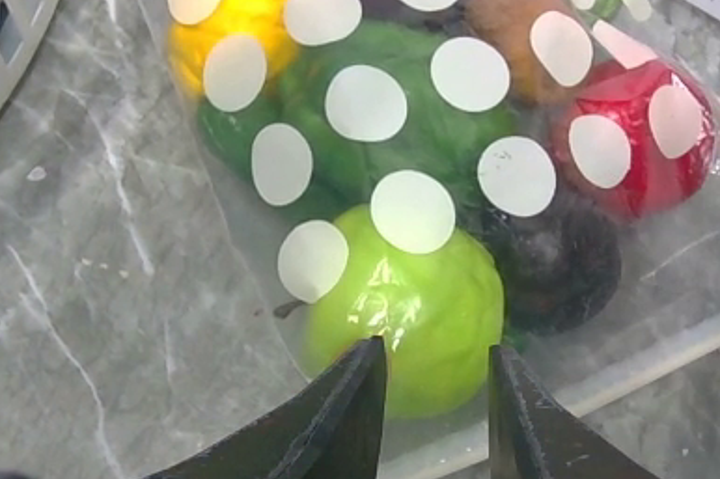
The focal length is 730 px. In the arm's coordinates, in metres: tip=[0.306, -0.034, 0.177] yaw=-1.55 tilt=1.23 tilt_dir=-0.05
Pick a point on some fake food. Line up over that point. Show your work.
Fake food: pixel (373, 103)
Where the gripper would land: (376, 450)
Error right in the image ≈ -0.013 m
Error up in the image ≈ 0.108 m
Image right, in the arm's axes = (cos(yaw), sin(yaw)) = (cos(-1.55), sin(-1.55)) = (0.021, -1.000)
Image up, in the arm's axes = (-sin(yaw), cos(yaw)) = (1.000, 0.021)
Move = error right · image right + error up · image up = -0.013 · (0.021, -1.000) + 0.108 · (1.000, 0.021) = (0.108, 0.015) m
Target = tip + move = (0.306, -0.034) + (0.108, 0.015) = (0.414, -0.019) m
Length of the move = √(0.108² + 0.015²) = 0.109 m
Lined up to begin with (within 0.02 m)? 0.109 ≥ 0.02, so no
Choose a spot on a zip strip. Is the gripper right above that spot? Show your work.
Zip strip: pixel (672, 355)
Where the gripper would land: (376, 450)
Error right in the image ≈ 0.138 m
Error up in the image ≈ 0.048 m
Image right, in the arm's axes = (cos(yaw), sin(yaw)) = (cos(-1.55), sin(-1.55)) = (0.021, -1.000)
Image up, in the arm's axes = (-sin(yaw), cos(yaw)) = (1.000, 0.021)
Move = error right · image right + error up · image up = 0.138 · (0.021, -1.000) + 0.048 · (1.000, 0.021) = (0.051, -0.137) m
Target = tip + move = (0.306, -0.034) + (0.051, -0.137) = (0.357, -0.171) m
Length of the move = √(0.051² + (-0.137)²) = 0.146 m
Lined up (within 0.02 m)? 0.146 ≥ 0.02, so no
